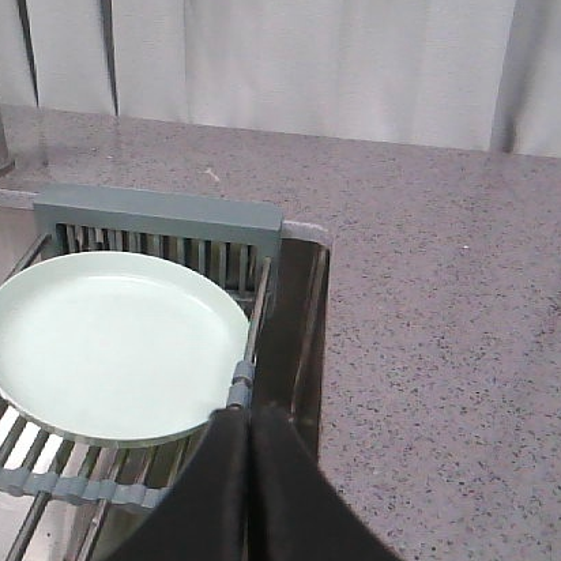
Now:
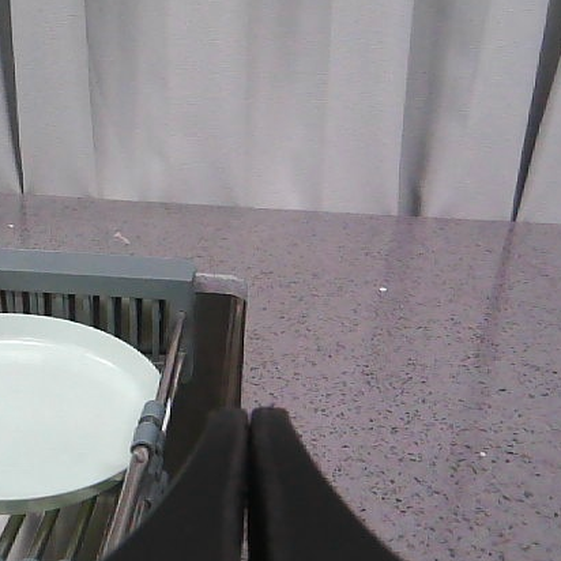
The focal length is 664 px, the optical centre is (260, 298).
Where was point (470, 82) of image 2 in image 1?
out of view
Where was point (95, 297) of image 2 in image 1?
[188, 239]
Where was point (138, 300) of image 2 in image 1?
[227, 243]
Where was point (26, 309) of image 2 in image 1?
[125, 246]
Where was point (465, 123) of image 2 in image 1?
out of view
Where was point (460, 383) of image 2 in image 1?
[531, 361]
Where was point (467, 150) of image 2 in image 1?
out of view
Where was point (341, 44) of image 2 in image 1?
out of view
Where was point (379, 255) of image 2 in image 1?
[465, 203]
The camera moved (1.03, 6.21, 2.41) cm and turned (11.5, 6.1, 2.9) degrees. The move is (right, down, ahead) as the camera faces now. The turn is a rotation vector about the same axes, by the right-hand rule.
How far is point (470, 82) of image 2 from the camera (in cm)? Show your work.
Match in image 1: out of view, so can't triangulate
Depth ≈ 59.4 cm
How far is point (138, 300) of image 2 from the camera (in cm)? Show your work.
Match in image 1: (227, 243)
Lens distortion: small
With the camera's turn undone = (227, 243) rotated by (-11.5, -6.1, -2.9) degrees = (156, 381)
Disparity in y = 381 − 300 = 81 px
Pixels from centre = 381 − 298 = 83 px
Depth = (focal length × move down − pixels from centre × move ahead) ÷ disparity = (664 × 6.21 − 83 × 2.41) ÷ 81 = (4123.44 − 200.03) ÷ 81 = 3923.41 ÷ 81 = 48.4 cm
